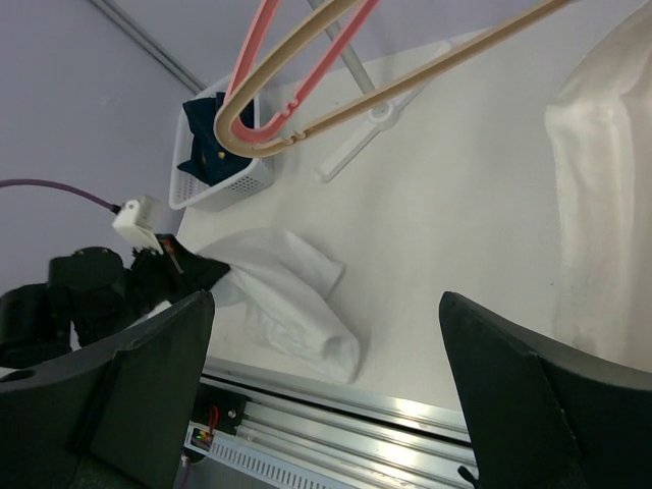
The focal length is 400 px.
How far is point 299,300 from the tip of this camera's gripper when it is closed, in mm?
468

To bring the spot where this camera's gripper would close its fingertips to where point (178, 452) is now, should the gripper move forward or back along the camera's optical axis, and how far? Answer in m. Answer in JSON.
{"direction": "back", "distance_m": 0.033}

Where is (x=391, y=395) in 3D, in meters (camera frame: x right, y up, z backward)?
(0.092, -0.220, -0.595)

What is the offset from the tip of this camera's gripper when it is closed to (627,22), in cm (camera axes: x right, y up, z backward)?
(12.5, 11.3, -1.5)

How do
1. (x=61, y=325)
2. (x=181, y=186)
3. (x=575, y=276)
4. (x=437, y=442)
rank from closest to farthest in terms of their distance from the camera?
(x=575, y=276), (x=61, y=325), (x=437, y=442), (x=181, y=186)

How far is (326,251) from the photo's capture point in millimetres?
760

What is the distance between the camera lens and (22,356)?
15.75 inches

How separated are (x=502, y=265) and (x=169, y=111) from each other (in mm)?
902

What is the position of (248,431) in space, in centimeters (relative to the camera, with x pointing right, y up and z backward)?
(-14.4, -32.0, -69.6)

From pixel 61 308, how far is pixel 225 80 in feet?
2.54

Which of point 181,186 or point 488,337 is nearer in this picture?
point 488,337

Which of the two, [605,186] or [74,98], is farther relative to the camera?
[74,98]

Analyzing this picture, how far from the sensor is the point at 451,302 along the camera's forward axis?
0.14 m

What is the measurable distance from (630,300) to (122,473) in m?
0.21

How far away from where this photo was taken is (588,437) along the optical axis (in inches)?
2.52

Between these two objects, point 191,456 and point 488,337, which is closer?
point 488,337

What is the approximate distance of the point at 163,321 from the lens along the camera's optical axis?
111 mm

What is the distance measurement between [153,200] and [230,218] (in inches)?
18.02

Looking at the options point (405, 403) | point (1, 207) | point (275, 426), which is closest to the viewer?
point (405, 403)

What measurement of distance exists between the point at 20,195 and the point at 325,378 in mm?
679

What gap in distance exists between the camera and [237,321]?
80.9 cm

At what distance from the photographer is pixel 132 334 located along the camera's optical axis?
10.1 cm

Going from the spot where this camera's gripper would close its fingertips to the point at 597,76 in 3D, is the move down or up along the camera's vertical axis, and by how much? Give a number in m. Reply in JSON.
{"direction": "up", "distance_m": 0.098}

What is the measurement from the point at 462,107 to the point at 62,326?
2.281ft

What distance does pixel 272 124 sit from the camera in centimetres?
44.9

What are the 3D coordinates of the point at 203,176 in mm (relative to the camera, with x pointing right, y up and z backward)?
(-303, 172, -951)

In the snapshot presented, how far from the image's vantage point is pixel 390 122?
78.2cm
